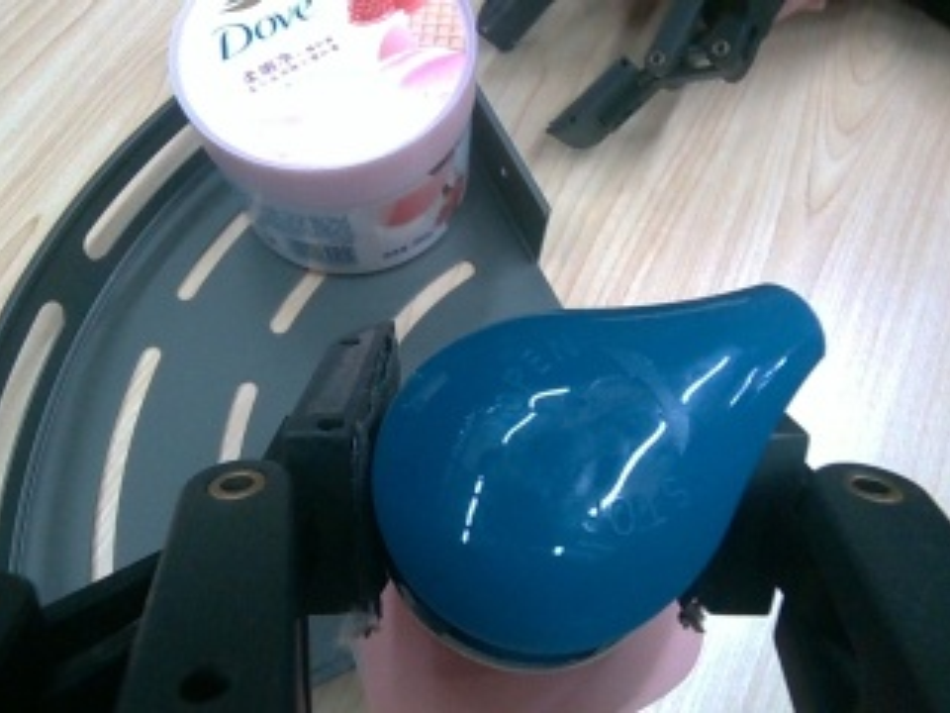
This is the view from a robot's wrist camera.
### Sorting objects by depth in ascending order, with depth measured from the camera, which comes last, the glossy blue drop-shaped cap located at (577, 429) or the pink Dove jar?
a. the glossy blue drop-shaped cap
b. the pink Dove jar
b

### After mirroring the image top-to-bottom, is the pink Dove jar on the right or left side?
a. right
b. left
b

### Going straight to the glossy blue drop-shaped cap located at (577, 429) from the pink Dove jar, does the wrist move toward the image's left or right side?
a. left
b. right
b

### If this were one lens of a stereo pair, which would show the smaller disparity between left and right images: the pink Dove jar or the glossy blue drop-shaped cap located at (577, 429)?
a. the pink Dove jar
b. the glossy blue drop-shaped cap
a

